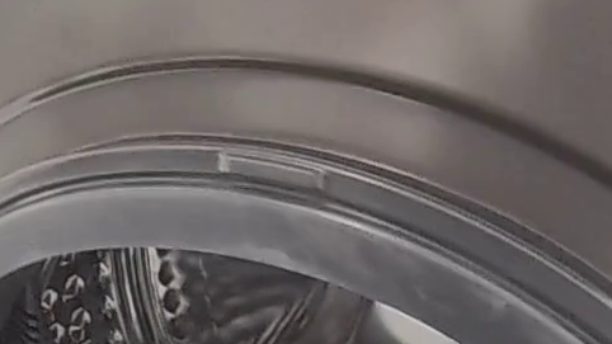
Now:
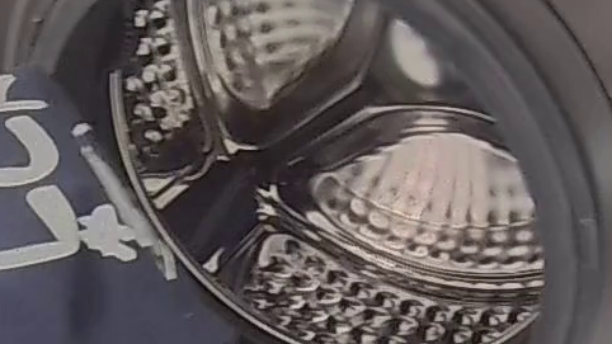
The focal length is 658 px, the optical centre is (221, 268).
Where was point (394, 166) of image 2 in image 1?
out of view
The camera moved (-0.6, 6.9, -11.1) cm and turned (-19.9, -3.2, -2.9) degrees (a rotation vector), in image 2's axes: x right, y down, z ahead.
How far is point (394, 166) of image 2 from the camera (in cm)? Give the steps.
Match in image 1: out of view, so can't triangulate
Depth ≈ 60.4 cm
